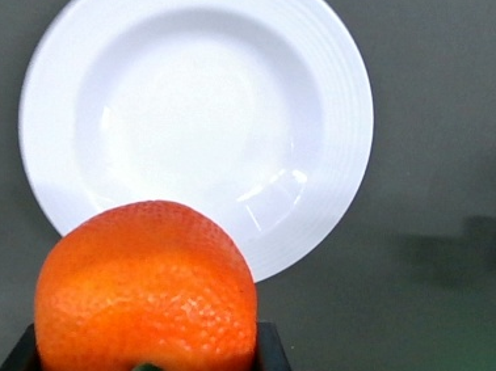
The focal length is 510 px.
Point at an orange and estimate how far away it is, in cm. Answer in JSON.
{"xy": [147, 294], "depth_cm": 12.3}
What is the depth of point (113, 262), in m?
0.129
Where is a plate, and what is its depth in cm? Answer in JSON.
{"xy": [200, 81], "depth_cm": 33.0}
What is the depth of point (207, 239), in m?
0.143
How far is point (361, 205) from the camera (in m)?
0.374
